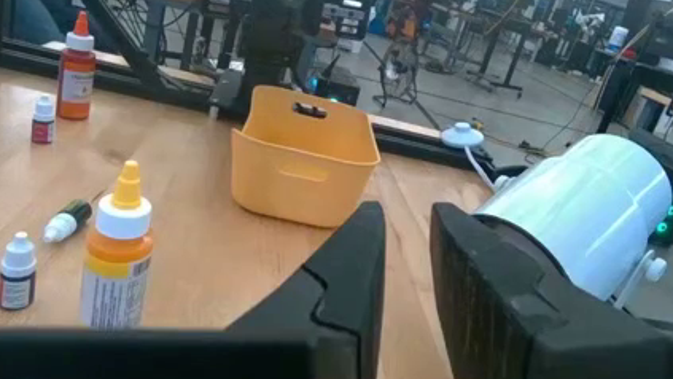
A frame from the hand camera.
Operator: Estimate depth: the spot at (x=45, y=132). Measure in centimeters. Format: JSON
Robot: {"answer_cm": 50.9}
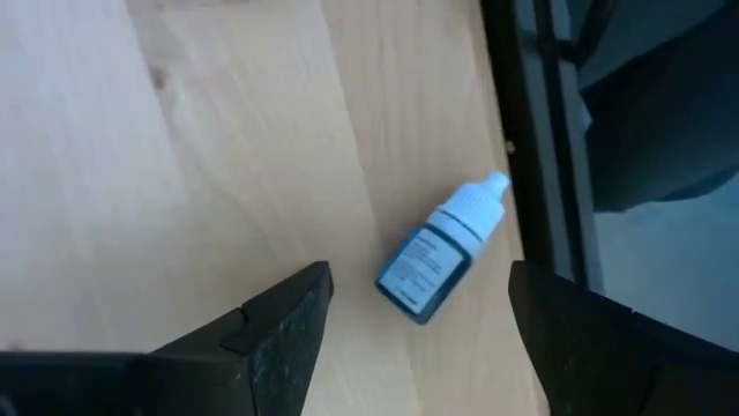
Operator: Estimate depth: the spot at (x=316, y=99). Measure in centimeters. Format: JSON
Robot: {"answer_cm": 10.5}
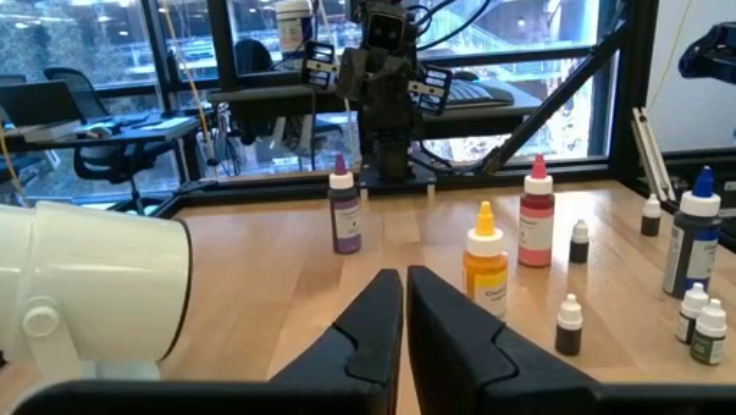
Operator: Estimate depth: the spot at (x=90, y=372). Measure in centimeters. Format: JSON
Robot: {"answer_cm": 31.4}
